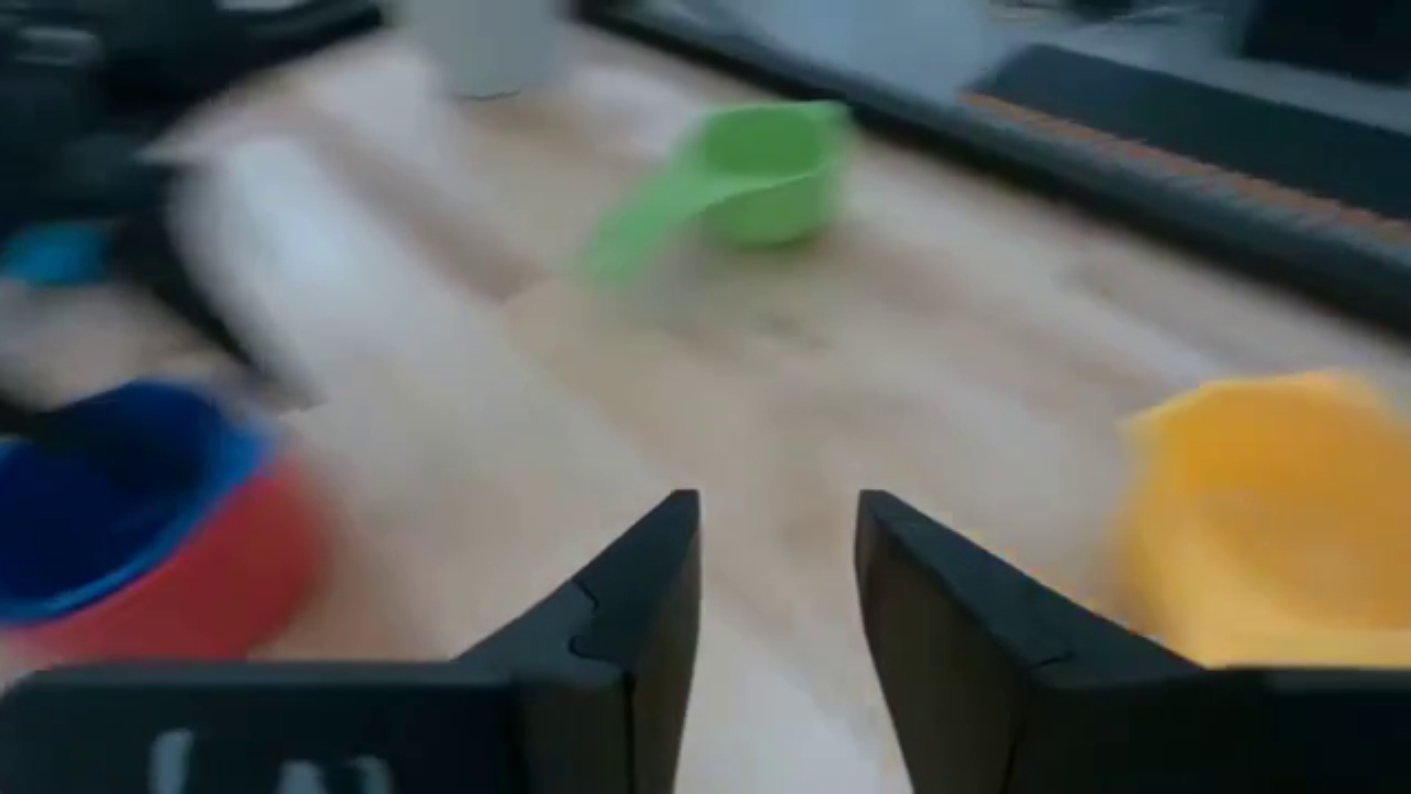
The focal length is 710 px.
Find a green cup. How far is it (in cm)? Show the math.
Pixel: (790, 140)
Edges: (616, 208), (846, 155)
Apparent span = √((846 - 616)² + (208 - 155)²) = 236 px
True span ≈ 10.4 cm
Depth = focal length × true span / apparent span = 710 × 10.4 / 236 = 31.3 cm
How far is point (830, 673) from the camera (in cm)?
20.2
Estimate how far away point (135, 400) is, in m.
0.223
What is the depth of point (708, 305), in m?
0.313
